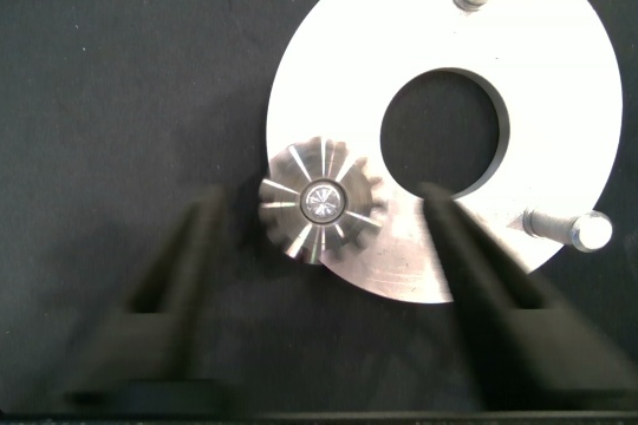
How wide is the gear, so I know how far to open the claw in cm? Leave out the unit.
3.8
depth from camera for the gear
I need it in cm. Leave out the unit.
11.5
